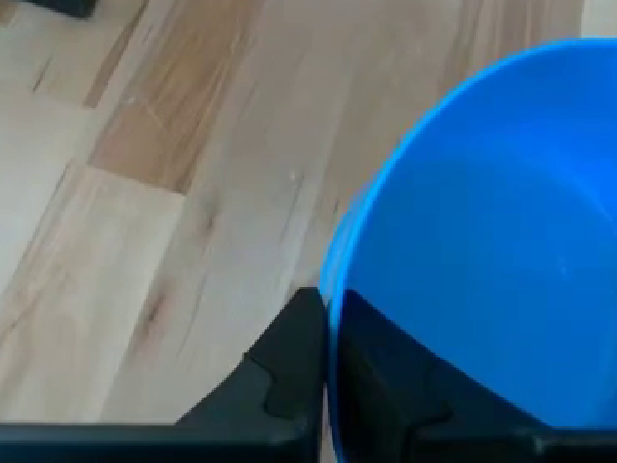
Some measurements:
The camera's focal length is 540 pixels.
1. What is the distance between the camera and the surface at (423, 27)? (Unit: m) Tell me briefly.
Depth: 0.221 meters.
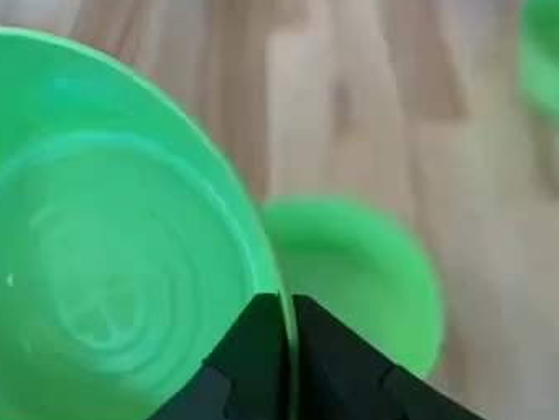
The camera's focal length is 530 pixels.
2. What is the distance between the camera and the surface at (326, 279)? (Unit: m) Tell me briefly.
Depth: 0.280 meters.
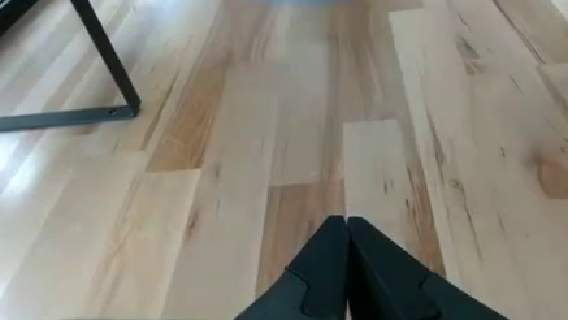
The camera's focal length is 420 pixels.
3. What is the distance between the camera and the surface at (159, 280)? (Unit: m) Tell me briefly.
Depth: 0.213 meters.
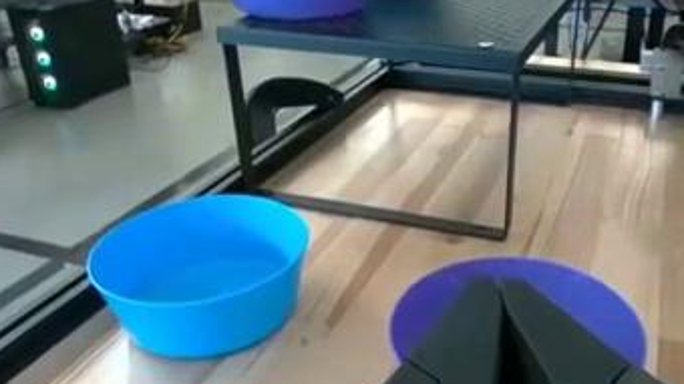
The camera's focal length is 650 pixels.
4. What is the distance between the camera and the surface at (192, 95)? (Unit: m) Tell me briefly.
Depth: 3.076 meters.
